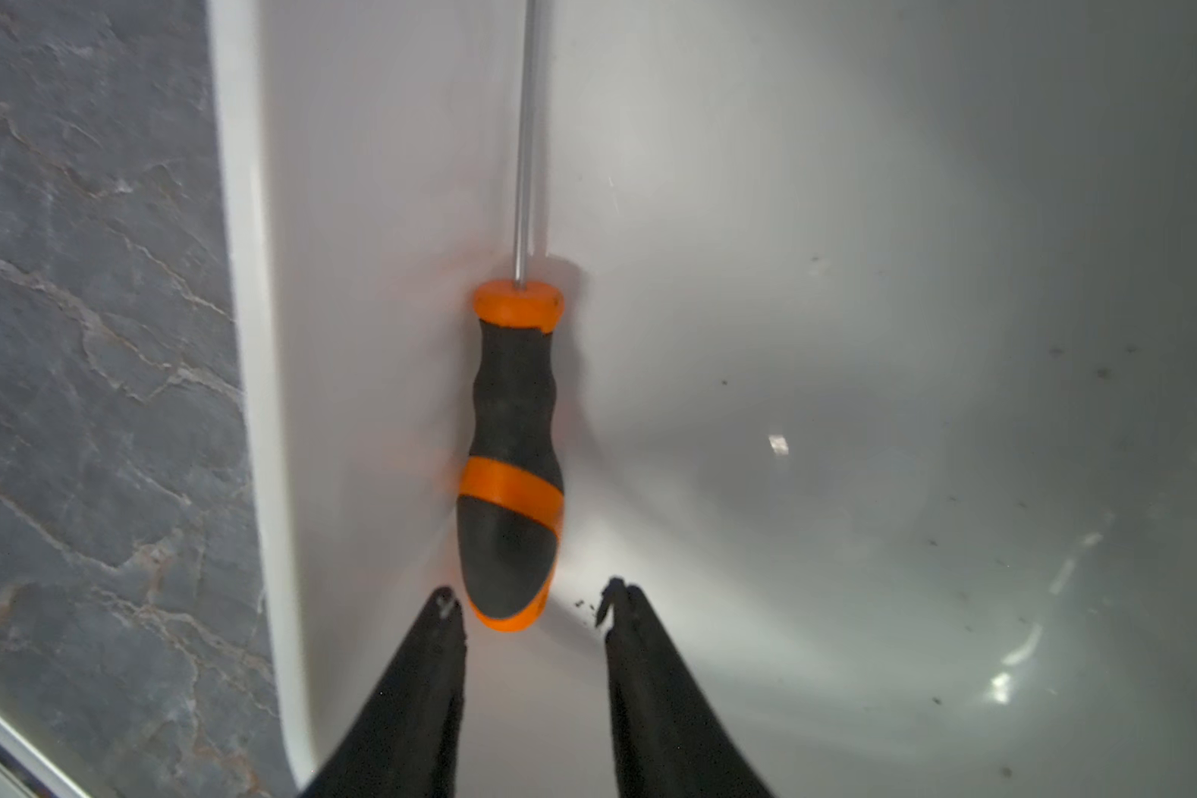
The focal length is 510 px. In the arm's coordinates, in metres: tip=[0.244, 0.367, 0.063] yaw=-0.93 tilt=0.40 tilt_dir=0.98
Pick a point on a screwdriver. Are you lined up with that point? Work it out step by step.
Screwdriver: pixel (509, 502)
Spot straight below the gripper: (547, 552)
Error right in the picture ≈ -0.009 m
Error up in the picture ≈ 0.012 m
Picture right, in the arm's axes = (cos(yaw), sin(yaw)) = (cos(-0.93), sin(-0.93)) = (0.598, -0.802)
Picture up, in the arm's axes = (-sin(yaw), cos(yaw)) = (0.802, 0.598)
Move = error right × picture right + error up × picture up = -0.009 × (0.598, -0.802) + 0.012 × (0.802, 0.598) = (0.004, 0.014) m
New position = tip + move = (0.244, 0.367) + (0.004, 0.014) = (0.248, 0.381) m
Distance to move = √(0.004² + 0.014²) = 0.015 m
Lined up (within 0.02 m)? 0.015 < 0.02, so yes
